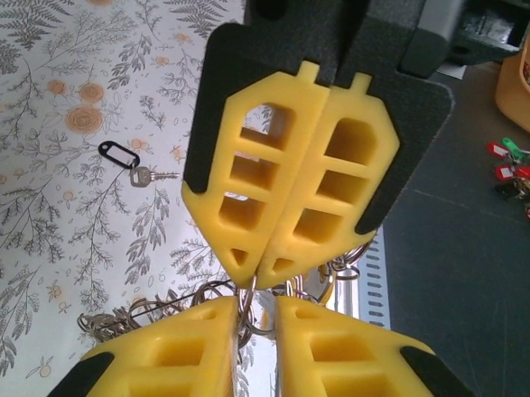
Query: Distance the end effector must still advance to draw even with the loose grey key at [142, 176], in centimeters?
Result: 28.7 cm
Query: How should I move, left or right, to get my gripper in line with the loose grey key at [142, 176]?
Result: Left
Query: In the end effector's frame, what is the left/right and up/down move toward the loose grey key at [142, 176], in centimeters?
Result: 12.4 cm left and 9.5 cm down
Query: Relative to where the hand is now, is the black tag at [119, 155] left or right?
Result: Left
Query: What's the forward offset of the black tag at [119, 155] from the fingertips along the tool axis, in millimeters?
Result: 299 mm
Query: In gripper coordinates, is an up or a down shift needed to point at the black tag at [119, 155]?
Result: Down
